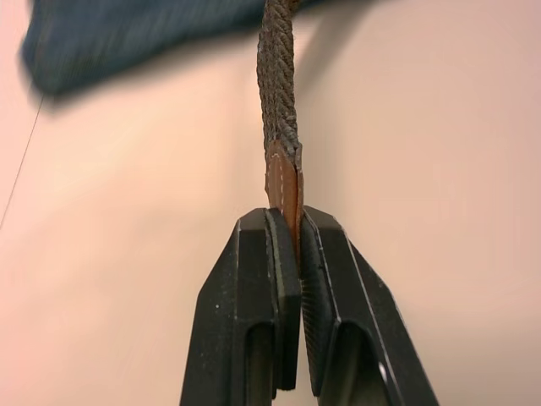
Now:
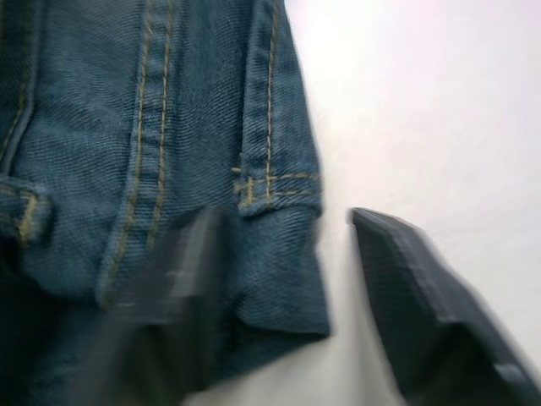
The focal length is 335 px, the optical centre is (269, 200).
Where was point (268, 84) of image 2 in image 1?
out of view
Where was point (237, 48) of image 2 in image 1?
out of view
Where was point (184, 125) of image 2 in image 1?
out of view
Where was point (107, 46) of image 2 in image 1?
out of view
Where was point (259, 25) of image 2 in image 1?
out of view
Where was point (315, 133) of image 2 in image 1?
out of view
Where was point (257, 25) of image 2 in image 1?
out of view
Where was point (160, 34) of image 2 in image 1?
out of view
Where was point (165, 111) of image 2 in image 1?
out of view
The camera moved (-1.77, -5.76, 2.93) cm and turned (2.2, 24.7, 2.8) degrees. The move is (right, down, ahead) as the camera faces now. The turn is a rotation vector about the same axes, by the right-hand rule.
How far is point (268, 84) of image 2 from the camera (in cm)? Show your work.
In image 1: out of view, so can't triangulate
Depth by eye ≈ 10.7 cm
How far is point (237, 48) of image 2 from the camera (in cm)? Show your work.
In image 1: out of view, so can't triangulate
Depth by eye ≈ 11.1 cm
